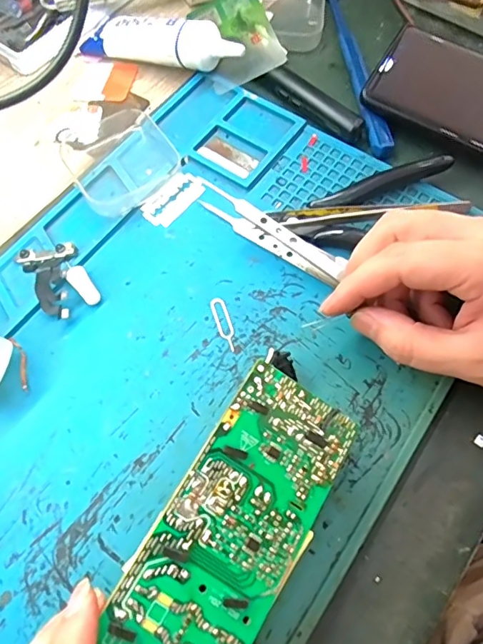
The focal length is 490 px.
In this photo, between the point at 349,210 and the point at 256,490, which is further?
the point at 349,210

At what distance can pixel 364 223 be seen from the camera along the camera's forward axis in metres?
0.294

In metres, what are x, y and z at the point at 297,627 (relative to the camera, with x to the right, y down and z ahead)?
(0.024, 0.132, 0.212)

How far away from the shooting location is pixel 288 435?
0.216 meters

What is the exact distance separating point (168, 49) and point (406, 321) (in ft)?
0.832

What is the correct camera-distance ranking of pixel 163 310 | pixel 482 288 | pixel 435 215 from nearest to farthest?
pixel 482 288 < pixel 435 215 < pixel 163 310

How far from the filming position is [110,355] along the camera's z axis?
266mm

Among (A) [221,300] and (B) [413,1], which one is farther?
(B) [413,1]

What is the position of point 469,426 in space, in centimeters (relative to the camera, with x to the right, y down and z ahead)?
(11.5, 5.3, 24.9)

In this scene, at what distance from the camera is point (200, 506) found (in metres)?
0.201

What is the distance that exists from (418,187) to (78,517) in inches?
10.64

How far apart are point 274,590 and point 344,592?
4.1cm

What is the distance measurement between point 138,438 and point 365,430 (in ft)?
0.375

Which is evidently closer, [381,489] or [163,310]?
[381,489]

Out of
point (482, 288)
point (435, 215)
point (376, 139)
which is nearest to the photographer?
point (482, 288)

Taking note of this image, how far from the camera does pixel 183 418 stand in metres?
0.252

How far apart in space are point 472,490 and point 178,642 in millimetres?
149

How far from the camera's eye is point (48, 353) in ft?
0.876

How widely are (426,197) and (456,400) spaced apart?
0.130 m

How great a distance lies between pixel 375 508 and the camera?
0.757 ft

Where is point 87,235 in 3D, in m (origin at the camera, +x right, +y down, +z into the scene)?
(-0.092, -0.051, 0.293)

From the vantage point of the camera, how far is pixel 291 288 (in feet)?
0.925

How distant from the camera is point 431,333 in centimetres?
22.8
